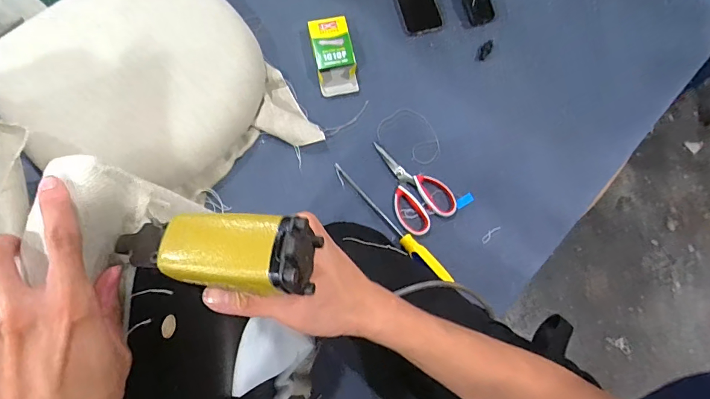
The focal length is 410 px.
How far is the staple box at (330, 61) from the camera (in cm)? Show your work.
Edge pixels: (326, 18), (342, 95)
True size across the view ≈ 15.6 cm
Apparent size = √((342 - 326)² + (95 - 18)²) = 79 px
Depth = focal length · true size / apparent size = 410 · 15.6 / 79 = 81.0 cm
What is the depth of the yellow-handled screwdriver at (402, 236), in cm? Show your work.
Edge pixels: (335, 168), (454, 282)
True size across the view ≈ 29.1 cm
Apparent size = √((454 - 335)² + (282 - 168)²) = 165 px
Depth = focal length · true size / apparent size = 410 · 29.1 / 165 = 72.3 cm
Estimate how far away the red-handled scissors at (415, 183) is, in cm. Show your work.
Edge pixels: (373, 142), (430, 227)
True size across the view ≈ 18.8 cm
Apparent size = √((430 - 373)² + (227 - 142)²) = 102 px
Depth = focal length · true size / apparent size = 410 · 18.8 / 102 = 75.6 cm
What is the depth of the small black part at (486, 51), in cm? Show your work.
Edge pixels: (492, 40), (477, 60)
True size across the view ≈ 5.1 cm
Apparent size = √((492 - 477)² + (60 - 40)²) = 25 px
Depth = focal length · true size / apparent size = 410 · 5.1 / 25 = 83.6 cm
